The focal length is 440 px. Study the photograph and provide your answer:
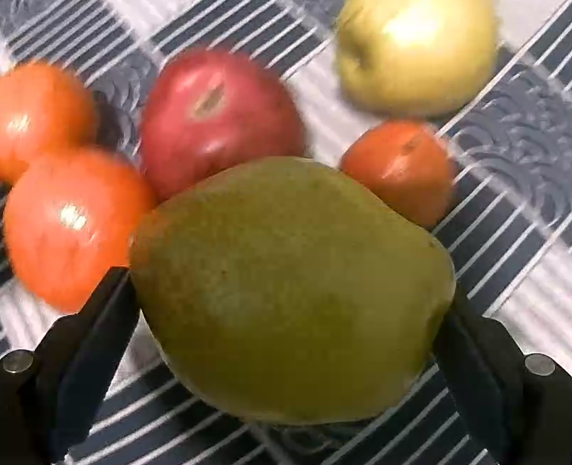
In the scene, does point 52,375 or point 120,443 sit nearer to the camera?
point 52,375

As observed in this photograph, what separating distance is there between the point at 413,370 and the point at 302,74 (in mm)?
158

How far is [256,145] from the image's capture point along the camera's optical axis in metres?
0.145

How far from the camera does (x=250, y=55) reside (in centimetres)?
21.4

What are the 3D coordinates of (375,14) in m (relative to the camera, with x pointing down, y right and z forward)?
(-0.082, 0.035, 0.150)

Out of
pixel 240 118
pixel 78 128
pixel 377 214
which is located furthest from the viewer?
pixel 78 128

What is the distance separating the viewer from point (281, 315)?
0.286ft

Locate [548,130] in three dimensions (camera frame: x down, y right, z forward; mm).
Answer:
(-45, 130, 184)

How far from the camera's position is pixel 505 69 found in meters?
0.197

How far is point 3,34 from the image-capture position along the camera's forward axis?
225 millimetres

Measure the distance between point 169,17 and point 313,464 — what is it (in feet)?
0.776

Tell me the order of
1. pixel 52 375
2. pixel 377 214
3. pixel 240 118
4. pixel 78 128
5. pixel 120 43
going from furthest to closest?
1. pixel 120 43
2. pixel 78 128
3. pixel 240 118
4. pixel 377 214
5. pixel 52 375

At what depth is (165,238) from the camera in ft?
0.324

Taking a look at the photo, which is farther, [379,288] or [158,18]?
[158,18]

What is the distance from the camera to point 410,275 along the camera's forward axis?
94mm

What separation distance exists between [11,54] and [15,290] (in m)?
0.151

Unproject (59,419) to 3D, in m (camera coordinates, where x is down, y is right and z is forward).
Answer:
(0.036, -0.041, 0.068)

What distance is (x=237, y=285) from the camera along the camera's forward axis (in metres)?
0.088

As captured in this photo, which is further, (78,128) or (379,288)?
(78,128)

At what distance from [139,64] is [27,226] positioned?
0.121 meters

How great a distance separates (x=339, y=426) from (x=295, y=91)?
15.4 cm

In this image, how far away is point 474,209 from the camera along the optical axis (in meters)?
0.181
